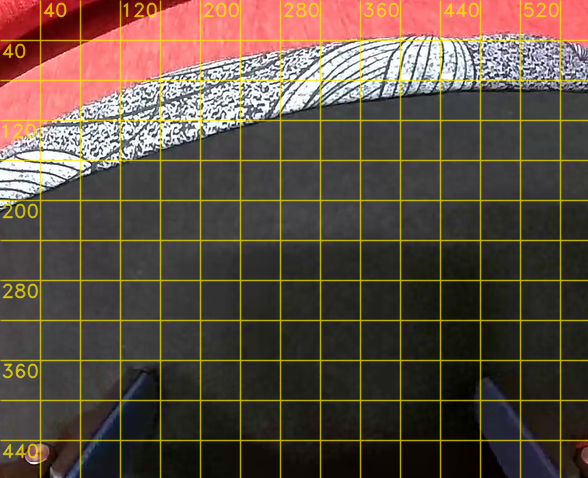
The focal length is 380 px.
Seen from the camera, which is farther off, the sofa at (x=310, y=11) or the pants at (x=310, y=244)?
the sofa
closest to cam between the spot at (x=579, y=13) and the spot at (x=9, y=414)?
the spot at (x=9, y=414)
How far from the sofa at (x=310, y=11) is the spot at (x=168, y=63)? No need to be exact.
approximately 74 mm
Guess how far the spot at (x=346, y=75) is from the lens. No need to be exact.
approximately 129 mm
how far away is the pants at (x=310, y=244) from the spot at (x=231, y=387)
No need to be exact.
approximately 50 mm
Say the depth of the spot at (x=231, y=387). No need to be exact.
approximately 106 mm
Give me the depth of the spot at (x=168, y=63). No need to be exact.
approximately 159 mm
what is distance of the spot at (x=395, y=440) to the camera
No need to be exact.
approximately 98 mm
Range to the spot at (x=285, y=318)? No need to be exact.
approximately 112 mm
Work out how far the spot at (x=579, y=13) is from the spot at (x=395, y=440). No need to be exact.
approximately 276 mm
